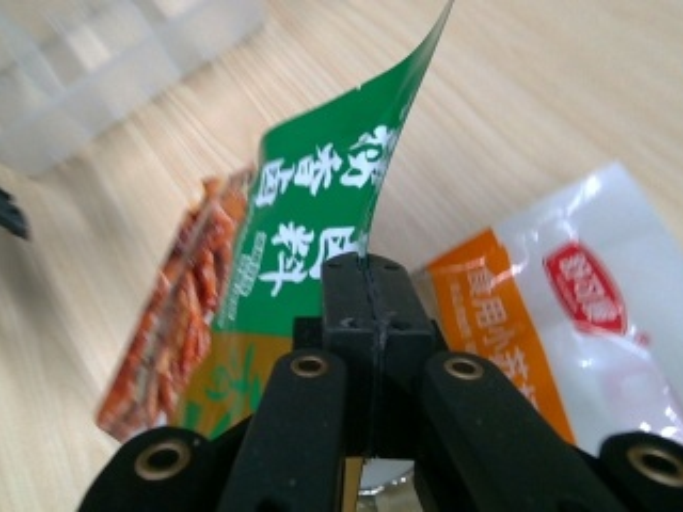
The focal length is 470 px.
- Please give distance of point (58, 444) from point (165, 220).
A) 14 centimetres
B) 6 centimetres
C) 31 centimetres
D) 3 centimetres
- A
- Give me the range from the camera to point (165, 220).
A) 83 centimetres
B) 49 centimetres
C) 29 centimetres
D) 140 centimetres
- C
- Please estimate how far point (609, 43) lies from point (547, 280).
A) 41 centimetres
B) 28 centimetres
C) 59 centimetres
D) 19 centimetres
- D
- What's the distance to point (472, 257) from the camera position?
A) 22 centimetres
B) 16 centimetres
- A
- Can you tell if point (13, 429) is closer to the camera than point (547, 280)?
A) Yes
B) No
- B
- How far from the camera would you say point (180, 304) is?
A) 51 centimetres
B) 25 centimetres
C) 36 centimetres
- B
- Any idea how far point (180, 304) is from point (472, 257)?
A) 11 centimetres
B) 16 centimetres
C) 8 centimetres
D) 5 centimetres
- B
